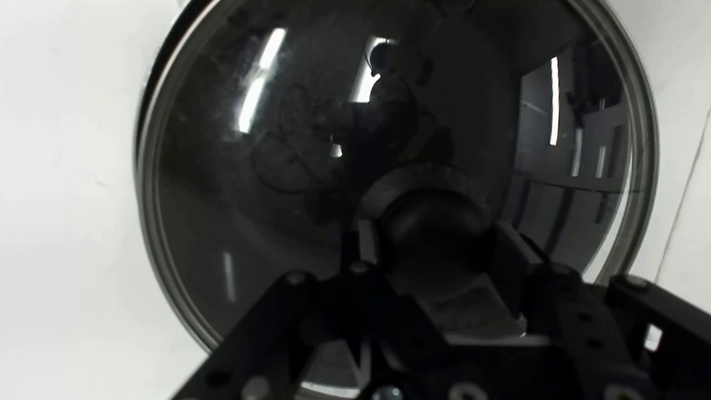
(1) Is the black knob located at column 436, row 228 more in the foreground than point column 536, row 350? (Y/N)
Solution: N
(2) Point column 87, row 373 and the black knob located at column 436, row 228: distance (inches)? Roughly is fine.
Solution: About 13 in apart.
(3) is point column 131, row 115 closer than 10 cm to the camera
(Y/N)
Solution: N
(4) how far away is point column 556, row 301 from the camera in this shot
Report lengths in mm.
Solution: Depth: 104 mm.
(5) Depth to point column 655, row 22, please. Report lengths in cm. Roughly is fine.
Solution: Around 30 cm.
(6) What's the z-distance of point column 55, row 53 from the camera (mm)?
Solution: 277 mm from the camera.
